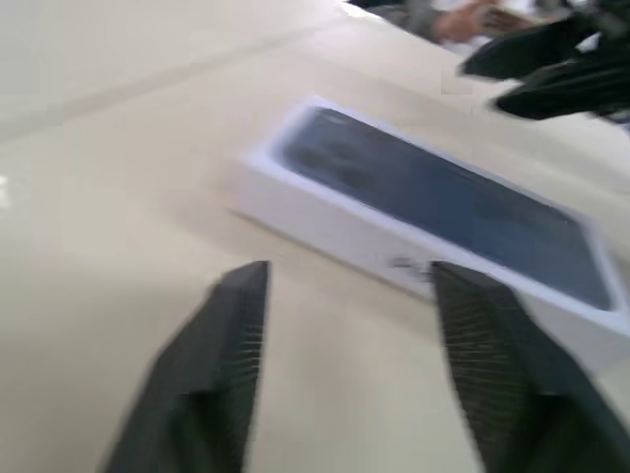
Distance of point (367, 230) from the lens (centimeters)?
~15.0 centimeters
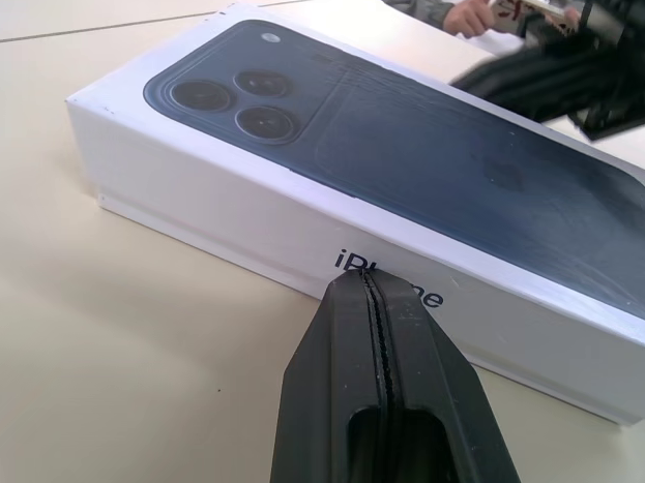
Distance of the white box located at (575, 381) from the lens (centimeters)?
~11.0 centimeters
